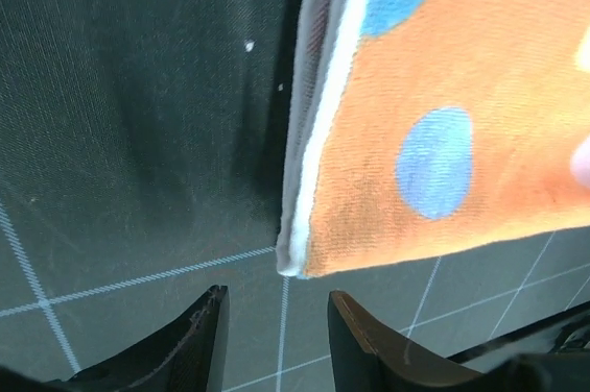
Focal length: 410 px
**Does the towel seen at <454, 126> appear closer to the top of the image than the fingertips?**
Yes.

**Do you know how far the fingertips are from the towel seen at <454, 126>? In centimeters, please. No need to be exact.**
9 centimeters.

